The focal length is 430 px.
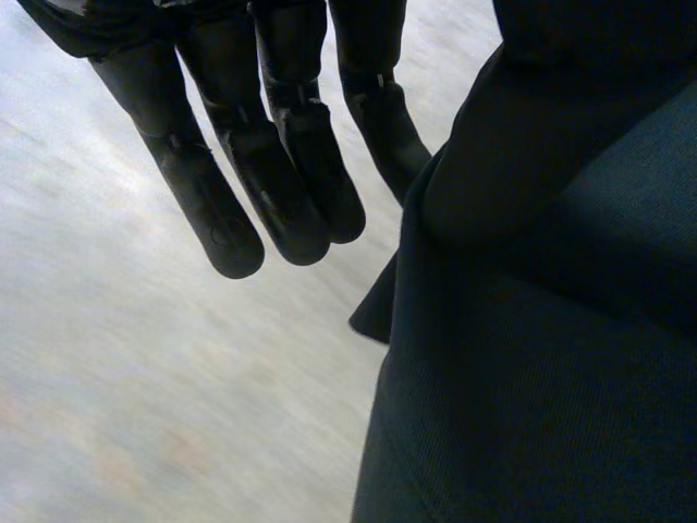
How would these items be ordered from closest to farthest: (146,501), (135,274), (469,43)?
(146,501) → (135,274) → (469,43)

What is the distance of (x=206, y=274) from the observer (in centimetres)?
52.6

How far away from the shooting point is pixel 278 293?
523 millimetres

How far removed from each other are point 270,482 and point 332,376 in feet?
0.41

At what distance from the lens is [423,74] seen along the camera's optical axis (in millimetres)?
692

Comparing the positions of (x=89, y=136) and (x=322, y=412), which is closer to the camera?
(x=322, y=412)

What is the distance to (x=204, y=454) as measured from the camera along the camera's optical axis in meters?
0.45

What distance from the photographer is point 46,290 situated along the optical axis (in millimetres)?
503

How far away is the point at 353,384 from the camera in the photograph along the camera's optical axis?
0.48 m

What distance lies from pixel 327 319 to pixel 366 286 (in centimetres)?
6.6

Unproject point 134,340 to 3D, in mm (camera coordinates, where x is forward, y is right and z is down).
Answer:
(487, -246, 86)

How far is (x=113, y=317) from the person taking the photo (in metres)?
0.50

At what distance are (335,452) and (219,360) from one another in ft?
0.54

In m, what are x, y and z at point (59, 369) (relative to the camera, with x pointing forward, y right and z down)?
(0.468, -0.321, 0.116)

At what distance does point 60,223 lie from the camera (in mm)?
540

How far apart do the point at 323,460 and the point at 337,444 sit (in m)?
0.02

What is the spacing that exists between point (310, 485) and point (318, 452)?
0.03m

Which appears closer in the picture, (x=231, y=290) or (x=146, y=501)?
(x=146, y=501)

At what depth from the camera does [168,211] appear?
55.8 centimetres

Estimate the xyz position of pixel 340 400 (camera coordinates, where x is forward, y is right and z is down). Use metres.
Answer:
(0.476, -0.010, 0.151)

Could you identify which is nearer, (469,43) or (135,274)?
(135,274)

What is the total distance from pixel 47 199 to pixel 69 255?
0.09m

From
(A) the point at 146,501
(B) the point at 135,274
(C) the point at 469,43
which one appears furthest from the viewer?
(C) the point at 469,43
